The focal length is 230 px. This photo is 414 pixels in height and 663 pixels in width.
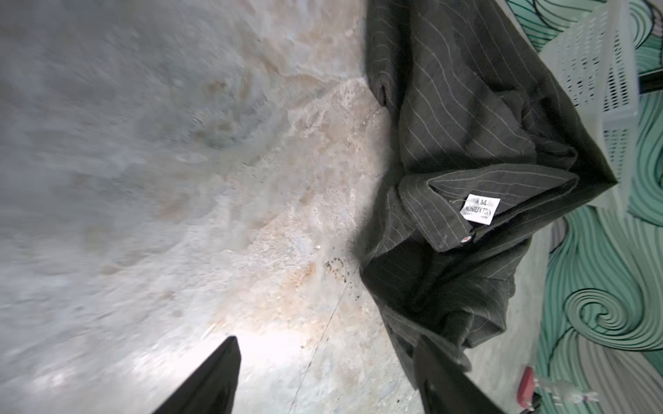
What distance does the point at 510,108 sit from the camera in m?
0.26

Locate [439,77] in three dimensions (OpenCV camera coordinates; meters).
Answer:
(0.095, -0.107, 0.199)

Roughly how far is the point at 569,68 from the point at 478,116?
36.7 cm

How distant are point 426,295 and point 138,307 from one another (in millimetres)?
248

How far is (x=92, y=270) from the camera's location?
0.13m

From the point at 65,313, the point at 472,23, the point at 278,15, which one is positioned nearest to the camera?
the point at 65,313

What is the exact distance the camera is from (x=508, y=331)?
0.45 metres

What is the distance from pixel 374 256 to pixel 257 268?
10.4cm

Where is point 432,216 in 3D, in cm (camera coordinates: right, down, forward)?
(10.4, 0.5, 23.0)

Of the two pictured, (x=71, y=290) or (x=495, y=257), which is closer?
(x=71, y=290)

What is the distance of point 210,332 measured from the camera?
166 millimetres

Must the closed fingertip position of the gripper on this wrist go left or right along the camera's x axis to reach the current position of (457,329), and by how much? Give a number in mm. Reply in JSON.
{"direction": "right", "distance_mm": 106}

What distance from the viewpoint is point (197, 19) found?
0.15 metres

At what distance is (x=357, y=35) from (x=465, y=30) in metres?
0.14

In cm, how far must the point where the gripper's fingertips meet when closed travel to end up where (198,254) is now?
11.1

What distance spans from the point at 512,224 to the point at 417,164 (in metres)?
0.13

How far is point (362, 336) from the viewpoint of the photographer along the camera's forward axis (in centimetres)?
24.5

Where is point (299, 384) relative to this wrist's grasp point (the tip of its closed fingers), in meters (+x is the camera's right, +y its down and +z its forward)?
(-0.024, 0.094, 0.113)

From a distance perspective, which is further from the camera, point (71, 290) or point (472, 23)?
point (472, 23)

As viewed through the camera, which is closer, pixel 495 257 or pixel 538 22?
pixel 495 257

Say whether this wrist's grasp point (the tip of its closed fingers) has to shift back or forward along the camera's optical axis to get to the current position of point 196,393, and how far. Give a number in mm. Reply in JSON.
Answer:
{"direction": "back", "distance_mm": 31}

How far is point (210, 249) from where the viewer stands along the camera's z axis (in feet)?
0.53

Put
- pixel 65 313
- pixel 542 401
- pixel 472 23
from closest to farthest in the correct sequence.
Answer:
pixel 65 313, pixel 472 23, pixel 542 401

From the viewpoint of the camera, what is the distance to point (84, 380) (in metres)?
0.13

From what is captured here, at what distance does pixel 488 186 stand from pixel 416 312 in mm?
137

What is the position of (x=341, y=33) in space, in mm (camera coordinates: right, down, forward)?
(13, -153, 214)

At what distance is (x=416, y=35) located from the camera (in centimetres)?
19.7
